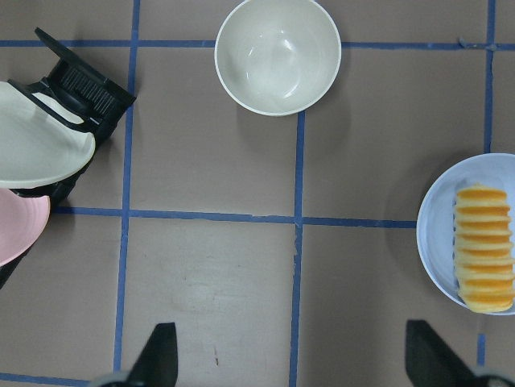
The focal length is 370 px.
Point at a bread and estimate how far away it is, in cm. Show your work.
Position in the image: (484, 261)
Endpoints: (484, 185), (484, 312)
Apparent size = 312 - 185 = 127 px
True size: about 15.0 cm
Depth = focal length * true size / apparent size = 370 * 15.0 / 127 = 43.7 cm
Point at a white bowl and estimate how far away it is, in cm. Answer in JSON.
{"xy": [278, 47], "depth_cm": 50.3}
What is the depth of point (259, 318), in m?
0.503
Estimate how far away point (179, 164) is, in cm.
51.9
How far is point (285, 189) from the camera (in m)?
0.507
